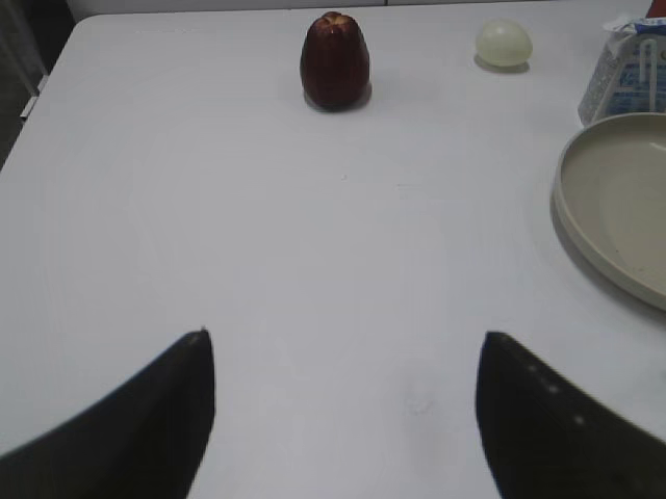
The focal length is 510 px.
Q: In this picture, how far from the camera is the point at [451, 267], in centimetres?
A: Approximately 39.0 centimetres.
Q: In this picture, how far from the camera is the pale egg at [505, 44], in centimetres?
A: Approximately 53.7 centimetres.
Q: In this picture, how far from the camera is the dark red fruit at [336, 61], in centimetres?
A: Approximately 47.9 centimetres.
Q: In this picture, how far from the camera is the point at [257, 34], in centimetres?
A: Approximately 60.5 centimetres.
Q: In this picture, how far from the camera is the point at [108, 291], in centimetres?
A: Approximately 37.4 centimetres.
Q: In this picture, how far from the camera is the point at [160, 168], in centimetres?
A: Approximately 45.5 centimetres.
